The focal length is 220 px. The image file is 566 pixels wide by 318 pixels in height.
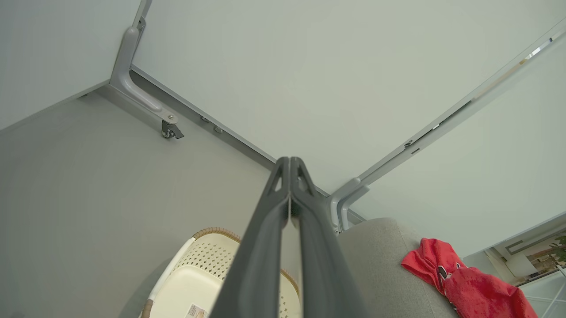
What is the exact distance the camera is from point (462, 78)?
2.253ft

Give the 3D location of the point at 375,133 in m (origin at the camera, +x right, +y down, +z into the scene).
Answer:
(0.349, -0.073, 0.819)

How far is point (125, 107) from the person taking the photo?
2.221ft

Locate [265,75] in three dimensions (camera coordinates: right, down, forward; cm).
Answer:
(-5.7, -25.2, 70.9)

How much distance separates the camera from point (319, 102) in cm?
75.5

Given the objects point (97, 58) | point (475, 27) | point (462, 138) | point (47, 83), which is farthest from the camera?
point (462, 138)

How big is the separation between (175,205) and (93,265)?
0.701 ft

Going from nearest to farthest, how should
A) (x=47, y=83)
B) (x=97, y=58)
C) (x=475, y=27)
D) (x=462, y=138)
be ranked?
(x=47, y=83), (x=97, y=58), (x=475, y=27), (x=462, y=138)

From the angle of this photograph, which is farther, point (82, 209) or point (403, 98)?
point (403, 98)

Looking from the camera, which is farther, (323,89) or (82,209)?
(323,89)

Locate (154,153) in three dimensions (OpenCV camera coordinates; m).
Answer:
(-0.385, 0.001, 0.645)

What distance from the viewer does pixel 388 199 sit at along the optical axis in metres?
1.018

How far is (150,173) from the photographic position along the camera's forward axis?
599mm

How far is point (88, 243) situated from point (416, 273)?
730mm

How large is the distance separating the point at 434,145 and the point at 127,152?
1051 millimetres

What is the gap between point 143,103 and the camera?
2.087 ft

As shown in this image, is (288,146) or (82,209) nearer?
(82,209)

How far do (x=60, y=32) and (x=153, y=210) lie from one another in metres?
0.408

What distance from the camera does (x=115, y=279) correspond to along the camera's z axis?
0.410m

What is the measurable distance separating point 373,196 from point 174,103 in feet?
3.103

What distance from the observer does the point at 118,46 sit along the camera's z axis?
1.762ft

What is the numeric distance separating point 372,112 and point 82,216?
0.859 m

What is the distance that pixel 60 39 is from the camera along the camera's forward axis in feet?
1.198
